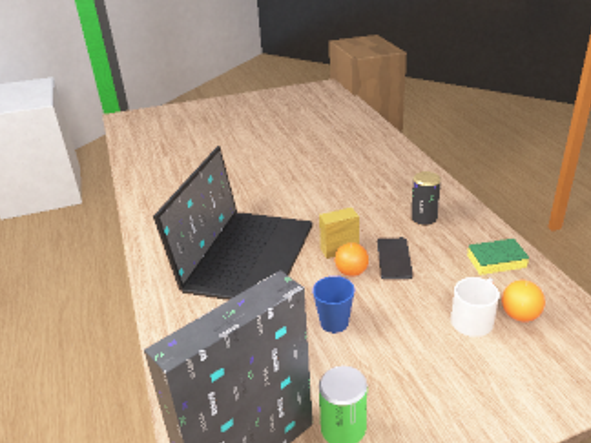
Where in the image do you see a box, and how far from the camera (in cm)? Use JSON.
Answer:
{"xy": [338, 230], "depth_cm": 126.9}

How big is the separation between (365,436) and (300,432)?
0.345 feet

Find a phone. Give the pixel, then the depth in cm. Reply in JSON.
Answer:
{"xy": [394, 257], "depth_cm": 127.8}

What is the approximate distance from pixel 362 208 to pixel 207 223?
399 mm

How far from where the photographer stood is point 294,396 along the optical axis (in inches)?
34.50

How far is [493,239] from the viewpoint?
132.3 centimetres

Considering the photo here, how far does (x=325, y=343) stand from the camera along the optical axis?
1.092m

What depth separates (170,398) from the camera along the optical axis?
0.706 m

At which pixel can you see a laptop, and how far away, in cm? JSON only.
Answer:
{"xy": [223, 236], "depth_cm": 138.1}

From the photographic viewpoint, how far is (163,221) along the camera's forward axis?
1.158 metres

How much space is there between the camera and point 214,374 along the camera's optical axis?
2.405ft

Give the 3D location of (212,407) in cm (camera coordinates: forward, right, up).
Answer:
(75.7, -10.4, -23.9)

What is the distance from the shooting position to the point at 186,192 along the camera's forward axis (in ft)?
4.060

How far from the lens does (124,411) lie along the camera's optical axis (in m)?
2.039

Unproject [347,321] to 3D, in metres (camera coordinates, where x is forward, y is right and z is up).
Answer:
(1.109, 0.103, -0.195)
